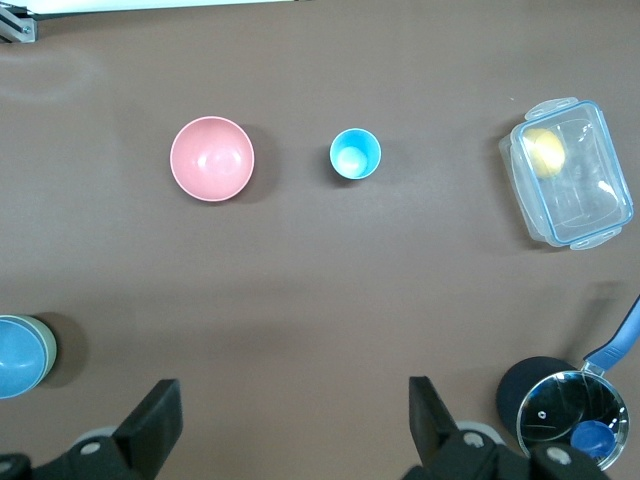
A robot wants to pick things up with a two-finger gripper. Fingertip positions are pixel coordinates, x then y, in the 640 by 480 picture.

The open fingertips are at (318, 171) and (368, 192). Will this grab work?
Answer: No

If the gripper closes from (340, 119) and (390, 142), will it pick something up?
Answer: No

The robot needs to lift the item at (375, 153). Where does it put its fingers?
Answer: [[327, 148], [381, 149]]

